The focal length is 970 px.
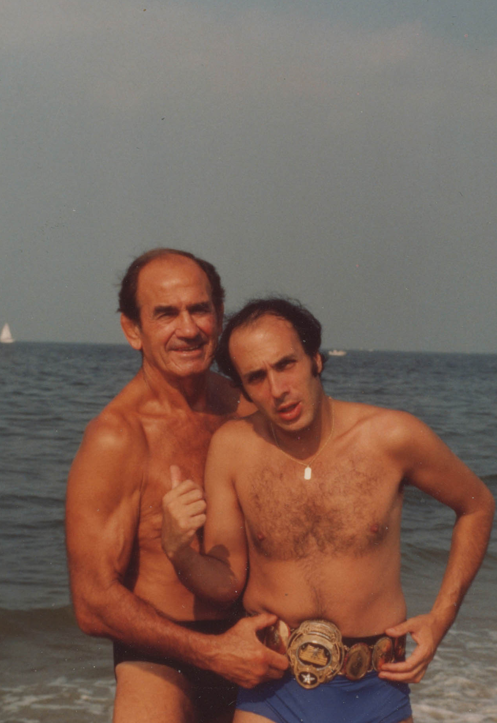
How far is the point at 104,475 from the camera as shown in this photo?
354 cm

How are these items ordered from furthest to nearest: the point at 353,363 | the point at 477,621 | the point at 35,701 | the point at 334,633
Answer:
1. the point at 353,363
2. the point at 477,621
3. the point at 35,701
4. the point at 334,633

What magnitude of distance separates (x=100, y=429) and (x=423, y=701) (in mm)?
4359

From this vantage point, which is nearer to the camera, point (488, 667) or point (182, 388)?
point (182, 388)

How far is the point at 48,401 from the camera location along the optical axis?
23.6m

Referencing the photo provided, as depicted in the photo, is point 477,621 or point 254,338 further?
point 477,621

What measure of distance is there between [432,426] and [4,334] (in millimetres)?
49244

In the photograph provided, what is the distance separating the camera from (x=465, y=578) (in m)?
3.47

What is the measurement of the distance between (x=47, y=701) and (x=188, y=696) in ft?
12.8

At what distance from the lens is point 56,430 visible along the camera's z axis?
61.4 feet

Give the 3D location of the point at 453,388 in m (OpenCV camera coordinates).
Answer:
(7.51, 0.98, 35.22)

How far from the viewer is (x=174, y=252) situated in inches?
150

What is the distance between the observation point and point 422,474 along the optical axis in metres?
3.38

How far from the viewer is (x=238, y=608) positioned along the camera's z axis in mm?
3679

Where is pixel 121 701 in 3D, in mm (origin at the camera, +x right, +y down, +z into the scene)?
(-475, 1273, 3626)

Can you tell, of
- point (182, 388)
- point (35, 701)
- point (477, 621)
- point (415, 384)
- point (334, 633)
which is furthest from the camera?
point (415, 384)

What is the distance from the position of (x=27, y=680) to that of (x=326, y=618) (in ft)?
16.8

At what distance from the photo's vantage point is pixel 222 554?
343cm

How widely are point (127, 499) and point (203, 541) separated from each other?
12.6 inches

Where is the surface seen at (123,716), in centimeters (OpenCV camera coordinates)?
(-46, 131, 358)

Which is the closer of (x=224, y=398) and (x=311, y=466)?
(x=311, y=466)

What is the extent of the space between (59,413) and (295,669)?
18.5 m

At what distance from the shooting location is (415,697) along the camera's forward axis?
699cm
